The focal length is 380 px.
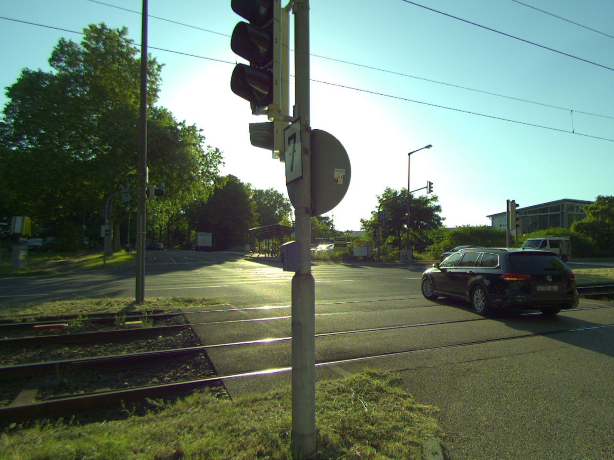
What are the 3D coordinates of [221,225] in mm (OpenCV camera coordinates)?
(-17027, -876, 76543)

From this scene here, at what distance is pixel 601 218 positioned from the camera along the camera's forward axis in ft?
167

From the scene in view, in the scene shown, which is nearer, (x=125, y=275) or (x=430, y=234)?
(x=125, y=275)

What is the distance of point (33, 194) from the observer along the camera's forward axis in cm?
3156

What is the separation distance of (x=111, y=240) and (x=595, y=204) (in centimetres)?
6503

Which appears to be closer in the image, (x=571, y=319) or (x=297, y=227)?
(x=297, y=227)

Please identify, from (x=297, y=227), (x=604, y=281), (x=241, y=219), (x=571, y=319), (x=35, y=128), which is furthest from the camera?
(x=241, y=219)

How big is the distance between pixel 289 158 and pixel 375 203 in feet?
126

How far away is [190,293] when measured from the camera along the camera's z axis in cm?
1085

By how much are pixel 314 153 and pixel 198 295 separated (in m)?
8.91

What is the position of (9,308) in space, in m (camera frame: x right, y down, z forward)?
(-6.65, 1.69, 8.62)

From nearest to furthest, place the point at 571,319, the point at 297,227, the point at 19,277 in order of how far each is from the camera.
the point at 297,227 < the point at 571,319 < the point at 19,277

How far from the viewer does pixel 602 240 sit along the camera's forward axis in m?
50.2

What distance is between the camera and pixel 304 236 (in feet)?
8.43

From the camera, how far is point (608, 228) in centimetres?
5104

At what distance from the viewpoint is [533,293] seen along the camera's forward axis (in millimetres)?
6987

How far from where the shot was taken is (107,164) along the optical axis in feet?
99.8

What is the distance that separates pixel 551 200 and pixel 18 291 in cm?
8246

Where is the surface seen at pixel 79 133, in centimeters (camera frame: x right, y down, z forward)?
(-1979, -810, 3360)

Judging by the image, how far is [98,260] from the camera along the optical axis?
1149 inches

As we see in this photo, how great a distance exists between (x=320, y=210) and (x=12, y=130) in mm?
38609

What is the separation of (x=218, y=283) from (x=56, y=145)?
1260 inches
